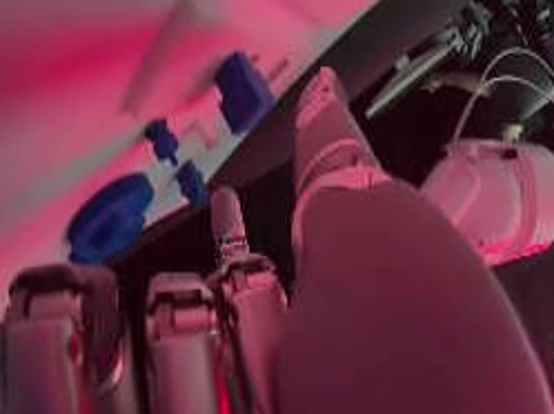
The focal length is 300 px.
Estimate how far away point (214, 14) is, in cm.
9.8
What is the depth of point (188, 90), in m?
0.124
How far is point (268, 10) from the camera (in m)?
0.118
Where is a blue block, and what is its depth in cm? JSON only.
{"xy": [248, 99], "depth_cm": 12.9}
